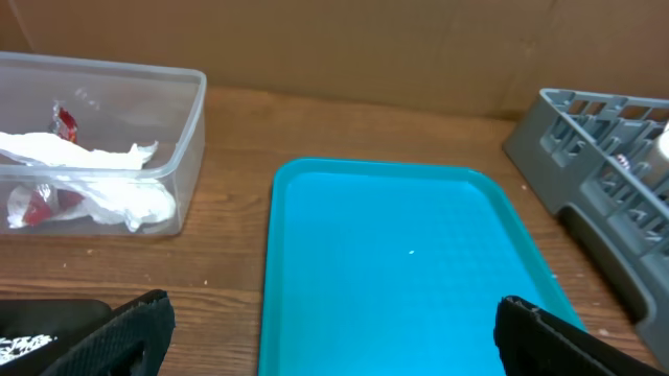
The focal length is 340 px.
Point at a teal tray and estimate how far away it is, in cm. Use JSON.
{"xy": [402, 251], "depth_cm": 37.4}
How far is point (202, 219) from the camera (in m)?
0.368
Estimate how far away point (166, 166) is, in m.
0.278
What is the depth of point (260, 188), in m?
0.415
